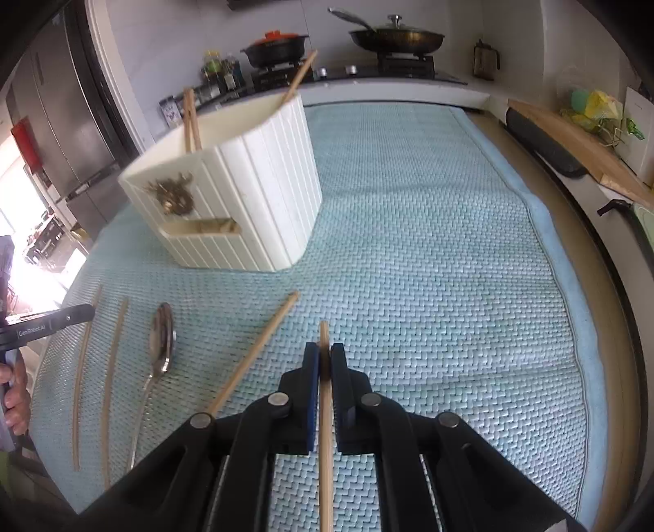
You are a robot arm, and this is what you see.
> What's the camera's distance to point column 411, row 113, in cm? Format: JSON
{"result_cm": 43.3}
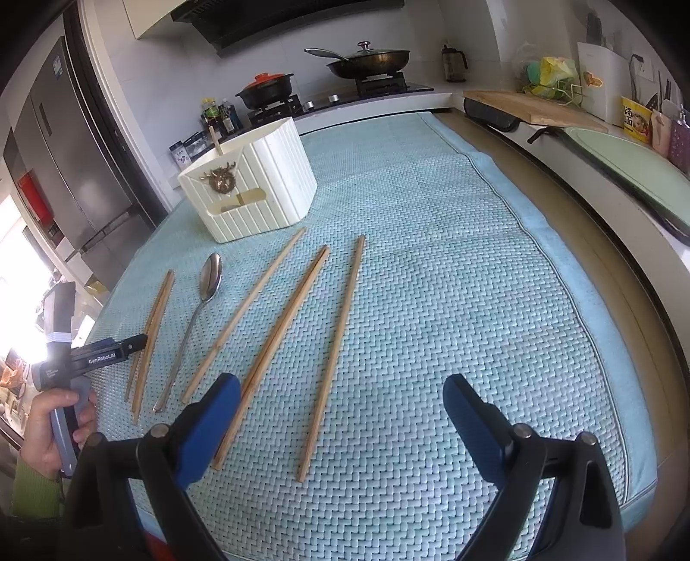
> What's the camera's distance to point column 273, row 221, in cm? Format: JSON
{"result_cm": 33.6}
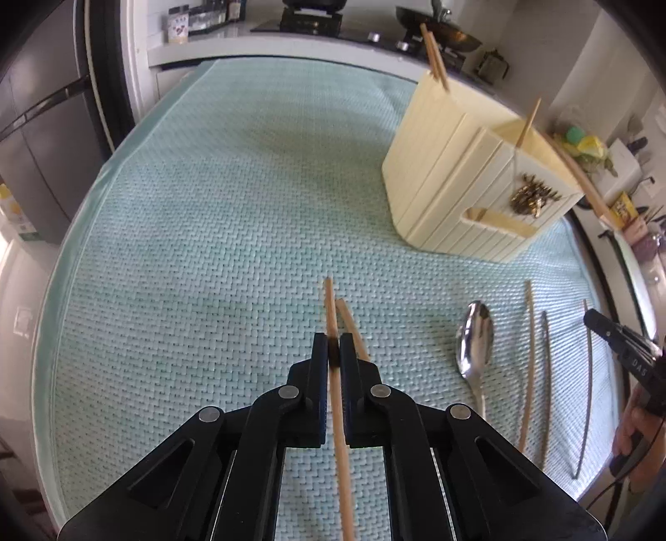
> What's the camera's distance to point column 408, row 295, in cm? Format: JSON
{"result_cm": 20.1}
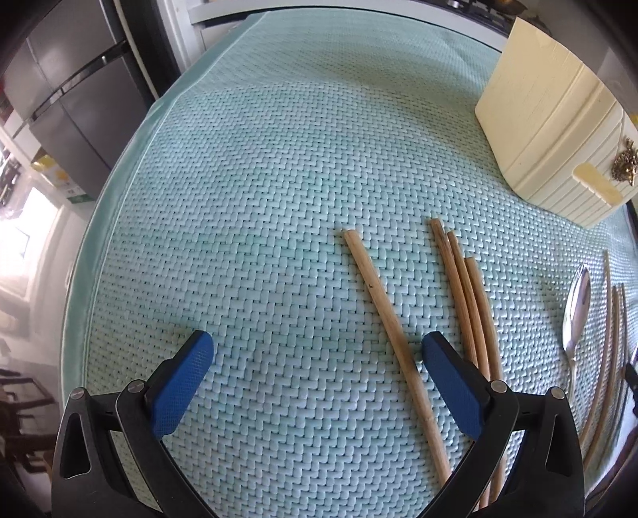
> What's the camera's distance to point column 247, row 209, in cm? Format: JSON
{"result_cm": 15.0}
